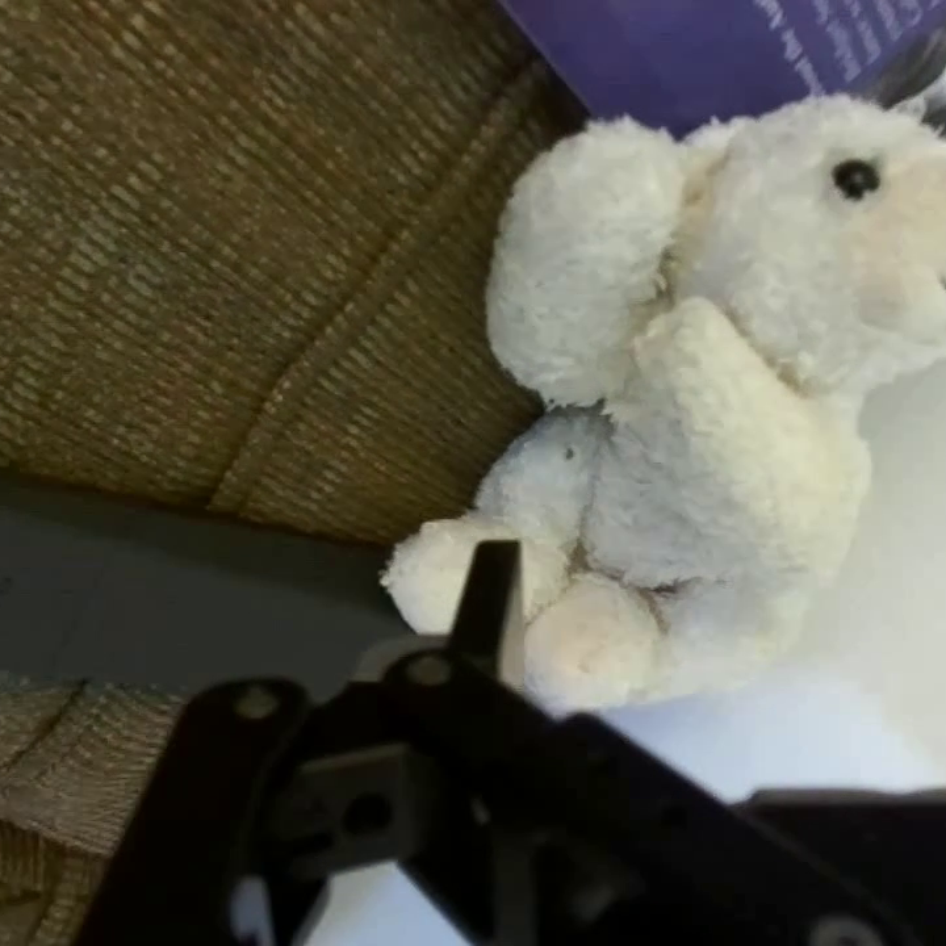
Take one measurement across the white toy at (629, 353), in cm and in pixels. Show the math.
Physical size ≈ 9.7 cm
Endpoints: (492, 270), (864, 496)
Apparent size = √((864 − 492)² + (496 − 270)²) = 435 px
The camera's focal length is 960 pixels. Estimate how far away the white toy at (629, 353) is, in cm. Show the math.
Depth = focal length × physical size / apparent size = 960 × 9.7 / 435 = 21.4 cm
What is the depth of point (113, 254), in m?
0.193
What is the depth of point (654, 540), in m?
0.227
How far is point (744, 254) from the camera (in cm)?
19.3
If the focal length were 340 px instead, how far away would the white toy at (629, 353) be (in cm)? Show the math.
Depth = focal length × physical size / apparent size = 340 × 9.7 / 435 = 7.6 cm
